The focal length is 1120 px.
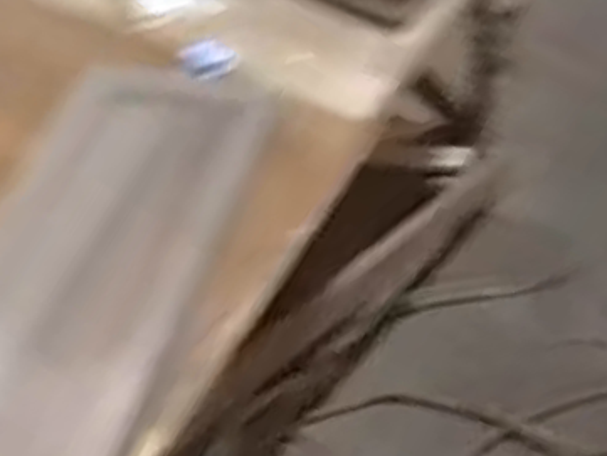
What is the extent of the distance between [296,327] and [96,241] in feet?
2.323

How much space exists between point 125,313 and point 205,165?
17.3 centimetres

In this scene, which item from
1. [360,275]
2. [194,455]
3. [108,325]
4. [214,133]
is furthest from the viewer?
[360,275]

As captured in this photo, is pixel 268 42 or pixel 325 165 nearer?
pixel 325 165

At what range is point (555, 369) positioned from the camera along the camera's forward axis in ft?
5.585

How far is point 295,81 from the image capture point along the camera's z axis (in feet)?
4.352

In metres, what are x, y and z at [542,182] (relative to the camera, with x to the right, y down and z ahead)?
(0.429, -0.082, 1.982)

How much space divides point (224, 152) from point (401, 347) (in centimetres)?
71.1

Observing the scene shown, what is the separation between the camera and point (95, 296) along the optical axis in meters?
1.021

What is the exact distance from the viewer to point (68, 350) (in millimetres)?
999

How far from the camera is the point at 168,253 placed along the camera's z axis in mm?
1056

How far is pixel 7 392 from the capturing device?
963 mm

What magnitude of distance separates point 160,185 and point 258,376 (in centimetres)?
65.3

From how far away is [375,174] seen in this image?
1846 mm

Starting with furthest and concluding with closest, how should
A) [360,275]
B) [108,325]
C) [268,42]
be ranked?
1. [360,275]
2. [268,42]
3. [108,325]

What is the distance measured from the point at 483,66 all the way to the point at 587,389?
22.32 inches

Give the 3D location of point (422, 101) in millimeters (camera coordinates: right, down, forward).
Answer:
(200, -211, 1860)

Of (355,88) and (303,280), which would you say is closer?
(355,88)

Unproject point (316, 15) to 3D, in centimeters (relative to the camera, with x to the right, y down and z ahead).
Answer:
(1.6, -24.8, 131.5)

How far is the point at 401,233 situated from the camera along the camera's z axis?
1822 mm

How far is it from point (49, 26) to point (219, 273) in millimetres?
453

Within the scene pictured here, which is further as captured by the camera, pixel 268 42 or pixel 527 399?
pixel 527 399

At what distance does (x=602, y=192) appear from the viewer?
2006mm
